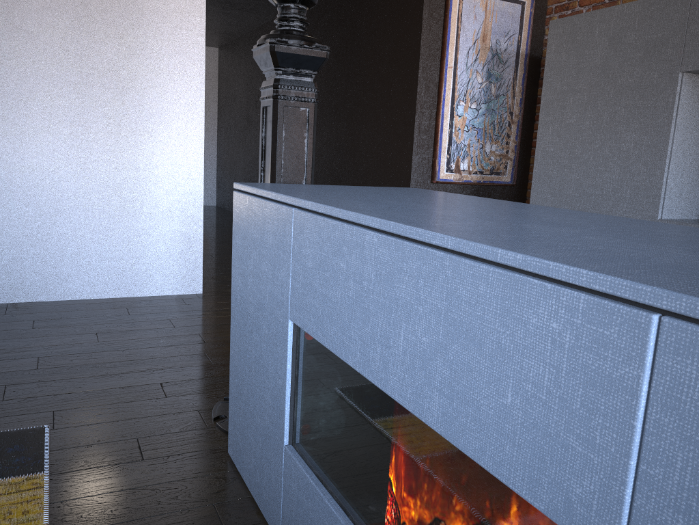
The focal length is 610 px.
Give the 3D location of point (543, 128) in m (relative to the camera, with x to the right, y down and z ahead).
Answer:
(1.21, -0.86, 3.77)

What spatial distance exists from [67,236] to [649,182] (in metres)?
3.21

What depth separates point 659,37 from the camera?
3.04 metres

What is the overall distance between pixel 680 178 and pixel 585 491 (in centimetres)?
297

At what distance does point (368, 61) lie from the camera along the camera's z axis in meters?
4.95

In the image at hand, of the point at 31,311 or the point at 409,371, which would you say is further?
the point at 31,311

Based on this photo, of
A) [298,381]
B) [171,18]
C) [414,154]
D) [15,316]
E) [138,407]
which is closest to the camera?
[298,381]

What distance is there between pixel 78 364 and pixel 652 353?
2.50 meters

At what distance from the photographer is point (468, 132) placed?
451cm

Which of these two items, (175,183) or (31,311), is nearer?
(31,311)

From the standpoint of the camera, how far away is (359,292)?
3.36ft

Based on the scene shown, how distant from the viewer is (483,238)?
2.57 ft

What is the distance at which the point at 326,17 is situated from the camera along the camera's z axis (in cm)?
567

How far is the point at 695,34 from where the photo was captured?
2870 millimetres

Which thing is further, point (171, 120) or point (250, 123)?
point (250, 123)

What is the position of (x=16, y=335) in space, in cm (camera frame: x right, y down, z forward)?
(-159, 33, 288)

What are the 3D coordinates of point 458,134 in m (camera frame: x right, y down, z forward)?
(0.80, -0.97, 4.47)

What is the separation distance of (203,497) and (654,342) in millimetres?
1417

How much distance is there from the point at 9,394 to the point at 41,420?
29 centimetres

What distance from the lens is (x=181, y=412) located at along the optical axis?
2.16 meters

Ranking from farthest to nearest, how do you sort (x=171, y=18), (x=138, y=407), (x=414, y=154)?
(x=414, y=154) > (x=171, y=18) > (x=138, y=407)

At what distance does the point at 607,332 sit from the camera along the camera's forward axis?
565mm

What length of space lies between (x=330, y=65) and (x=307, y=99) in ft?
12.9
